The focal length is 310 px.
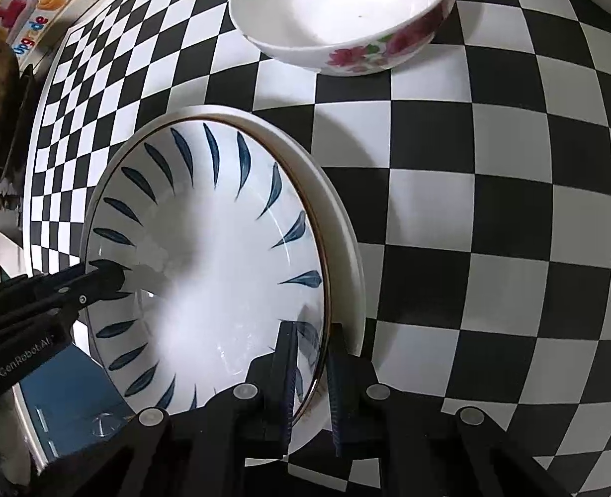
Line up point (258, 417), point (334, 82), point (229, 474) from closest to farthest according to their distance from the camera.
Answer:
point (229, 474) < point (258, 417) < point (334, 82)

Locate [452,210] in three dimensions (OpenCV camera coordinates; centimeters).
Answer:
(6.9, -1.8, 13.1)

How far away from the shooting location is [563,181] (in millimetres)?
107

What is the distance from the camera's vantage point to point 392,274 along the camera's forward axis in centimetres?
14.4

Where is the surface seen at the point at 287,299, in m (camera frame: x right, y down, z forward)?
(-0.008, 0.023, 0.138)

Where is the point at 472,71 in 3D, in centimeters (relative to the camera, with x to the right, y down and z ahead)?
(8.6, -9.2, 12.2)

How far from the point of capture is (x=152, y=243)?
17.8 cm

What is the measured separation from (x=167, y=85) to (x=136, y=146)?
9.5 cm

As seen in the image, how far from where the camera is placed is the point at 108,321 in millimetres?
173

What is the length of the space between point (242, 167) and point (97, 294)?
112 mm

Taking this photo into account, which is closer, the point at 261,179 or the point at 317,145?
the point at 261,179

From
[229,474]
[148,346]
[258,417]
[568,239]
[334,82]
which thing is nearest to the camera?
[229,474]

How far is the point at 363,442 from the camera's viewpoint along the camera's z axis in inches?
2.44

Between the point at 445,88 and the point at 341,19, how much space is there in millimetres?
79

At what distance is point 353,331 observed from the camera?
11.5cm

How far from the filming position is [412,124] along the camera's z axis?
0.137m

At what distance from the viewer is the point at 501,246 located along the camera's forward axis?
0.400 feet

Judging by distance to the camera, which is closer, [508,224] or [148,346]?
[508,224]

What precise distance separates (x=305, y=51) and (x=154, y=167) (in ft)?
0.362

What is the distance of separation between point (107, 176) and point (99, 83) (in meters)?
0.212

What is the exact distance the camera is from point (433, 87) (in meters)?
0.131

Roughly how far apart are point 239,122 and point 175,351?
140mm

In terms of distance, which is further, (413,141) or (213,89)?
(213,89)
